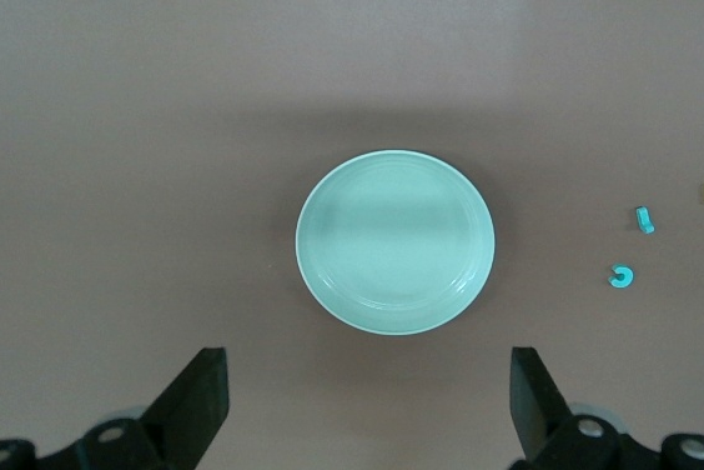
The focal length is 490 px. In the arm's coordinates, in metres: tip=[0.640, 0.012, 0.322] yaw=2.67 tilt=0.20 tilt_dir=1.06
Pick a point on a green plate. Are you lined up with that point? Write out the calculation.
Green plate: pixel (395, 239)
Spot straight below the gripper: (391, 150)
Gap right in the picture ≈ 0.000 m
Gap up in the picture ≈ -0.097 m
Picture right, in the arm's axes = (cos(yaw), sin(yaw)) = (cos(2.67), sin(2.67)) = (-0.891, 0.454)
Picture up, in the arm's axes = (-sin(yaw), cos(yaw)) = (-0.454, -0.891)
Move = gap right × picture right + gap up × picture up = 0.000 × (-0.891, 0.454) + (-0.097) × (-0.454, -0.891) = (0.044, 0.086) m
New position = tip + move = (0.640, 0.012) + (0.044, 0.086) = (0.684, 0.098) m
Distance to move = √(0.044² + 0.086²) = 0.097 m
Lined up (within 0.02 m)? 0.097 ≥ 0.02, so no
